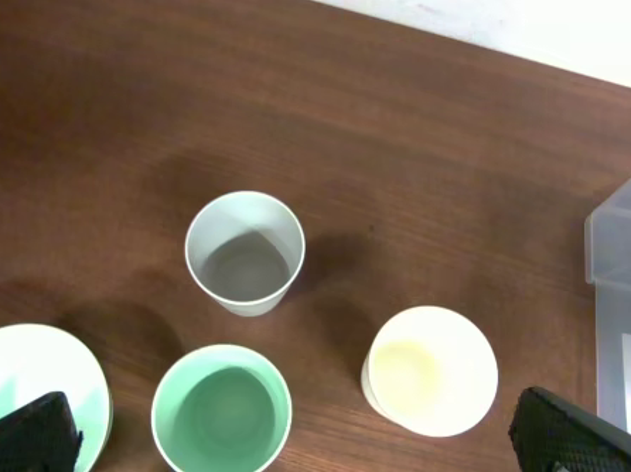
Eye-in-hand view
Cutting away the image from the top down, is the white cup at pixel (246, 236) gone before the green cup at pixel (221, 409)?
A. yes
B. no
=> A
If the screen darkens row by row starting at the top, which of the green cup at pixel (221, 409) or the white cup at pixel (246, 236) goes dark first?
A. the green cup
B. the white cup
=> B
